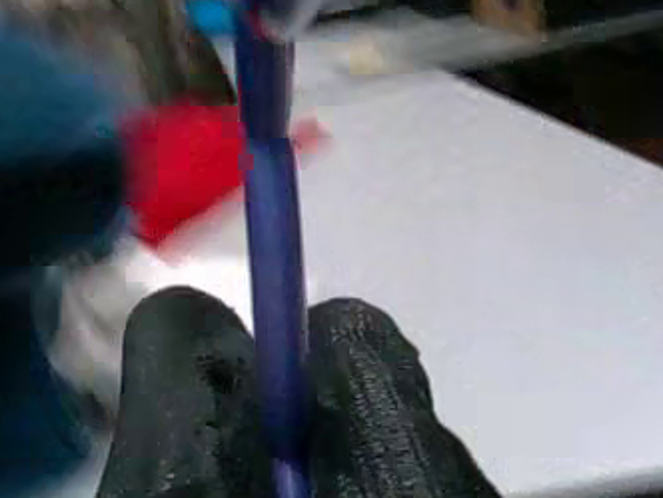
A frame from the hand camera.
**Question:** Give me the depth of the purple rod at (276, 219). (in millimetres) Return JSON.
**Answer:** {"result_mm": 81}

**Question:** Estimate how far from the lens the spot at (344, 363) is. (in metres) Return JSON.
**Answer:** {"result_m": 0.078}

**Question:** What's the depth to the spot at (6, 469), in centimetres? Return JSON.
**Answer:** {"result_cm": 29.0}

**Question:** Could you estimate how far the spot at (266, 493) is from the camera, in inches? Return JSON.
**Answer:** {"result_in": 2.8}

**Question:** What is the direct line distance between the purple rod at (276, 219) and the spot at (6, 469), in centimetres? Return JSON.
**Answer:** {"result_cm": 25.4}

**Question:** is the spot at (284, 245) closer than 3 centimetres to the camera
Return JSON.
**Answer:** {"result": false}

